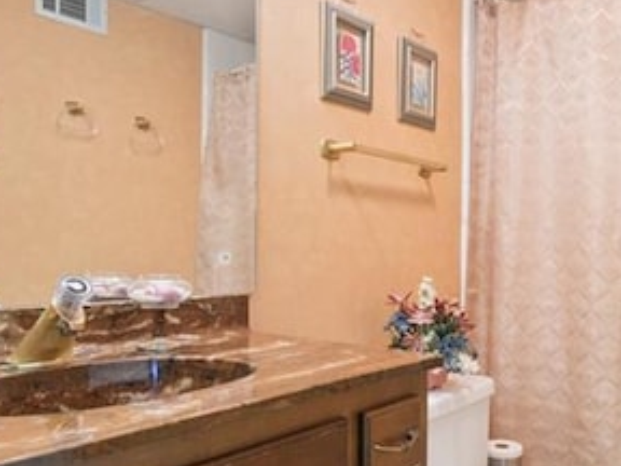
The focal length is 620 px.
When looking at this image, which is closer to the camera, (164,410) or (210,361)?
(164,410)

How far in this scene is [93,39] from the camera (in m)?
1.34

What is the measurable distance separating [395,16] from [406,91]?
23 centimetres

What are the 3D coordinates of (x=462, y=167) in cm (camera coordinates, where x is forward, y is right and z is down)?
(226, 58, -25)

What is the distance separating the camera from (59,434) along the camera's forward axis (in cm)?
68

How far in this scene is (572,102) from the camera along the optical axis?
2.00 meters

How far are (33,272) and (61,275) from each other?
2.0 inches

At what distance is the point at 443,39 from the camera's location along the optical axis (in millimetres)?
2167

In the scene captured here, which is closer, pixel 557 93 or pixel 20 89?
pixel 20 89

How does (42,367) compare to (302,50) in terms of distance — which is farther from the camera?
(302,50)

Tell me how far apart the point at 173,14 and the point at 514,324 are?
144 centimetres

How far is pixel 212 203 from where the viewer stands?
1.50m

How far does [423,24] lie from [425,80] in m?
0.19

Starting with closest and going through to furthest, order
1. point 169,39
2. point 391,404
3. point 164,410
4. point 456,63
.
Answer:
1. point 164,410
2. point 391,404
3. point 169,39
4. point 456,63

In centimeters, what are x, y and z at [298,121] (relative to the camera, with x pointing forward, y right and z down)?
(168, -2, -29)

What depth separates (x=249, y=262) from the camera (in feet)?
5.14

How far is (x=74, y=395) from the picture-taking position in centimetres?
110

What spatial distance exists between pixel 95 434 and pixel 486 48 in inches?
78.7

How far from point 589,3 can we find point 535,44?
0.22m

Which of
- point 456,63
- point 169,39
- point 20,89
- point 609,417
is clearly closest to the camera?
point 20,89

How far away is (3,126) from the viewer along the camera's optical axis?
120 centimetres

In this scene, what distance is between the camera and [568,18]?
2.02 metres

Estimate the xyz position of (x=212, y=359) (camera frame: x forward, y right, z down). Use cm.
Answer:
(113, -16, 22)
